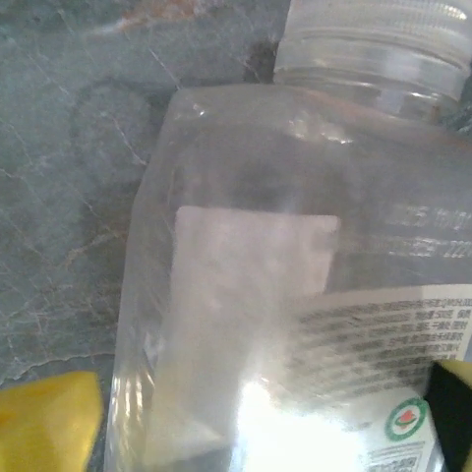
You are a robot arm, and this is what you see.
- camera depth of the bottle located at (325, 241): 8.5 cm.
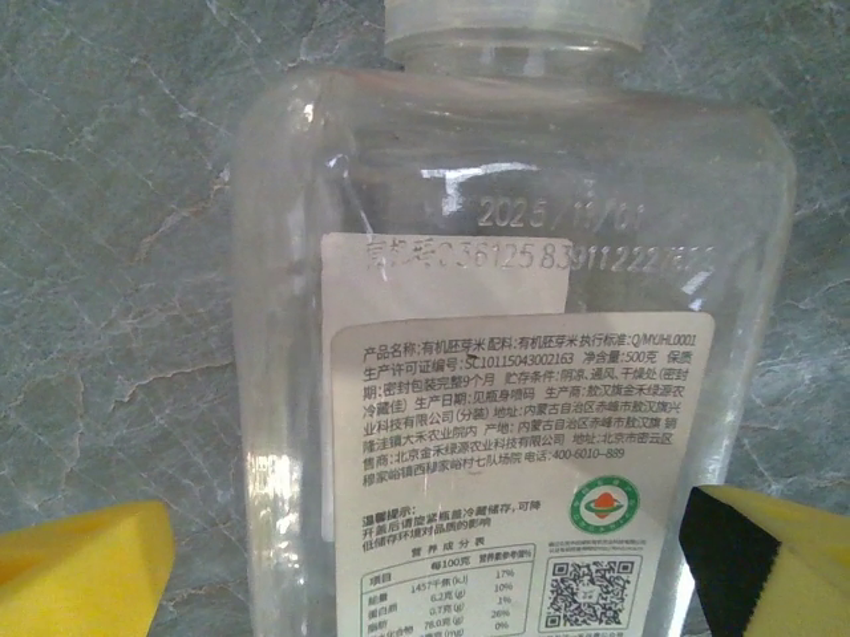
- camera depth of the white cap located at (615, 20): 11.2 cm.
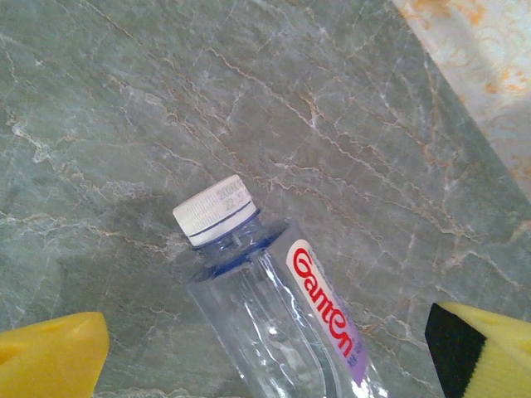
- camera depth of the white-capped plastic bottle located at (292, 342): 12.1 cm.
